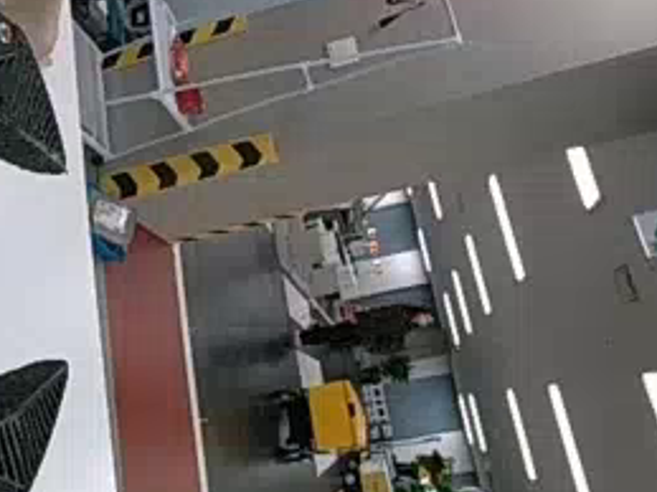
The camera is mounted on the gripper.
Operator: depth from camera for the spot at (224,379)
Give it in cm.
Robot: Around 365.2 centimeters.
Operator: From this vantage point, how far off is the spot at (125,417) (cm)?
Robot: 218.9 centimeters, roughly.
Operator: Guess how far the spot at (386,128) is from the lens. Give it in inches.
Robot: Roughly 91.9 inches from the viewpoint.
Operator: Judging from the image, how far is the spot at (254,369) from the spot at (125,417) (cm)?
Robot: roughly 234.2 centimeters
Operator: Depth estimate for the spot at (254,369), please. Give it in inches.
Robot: I'd say 177.2 inches.
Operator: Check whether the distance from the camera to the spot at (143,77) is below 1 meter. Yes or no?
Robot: no
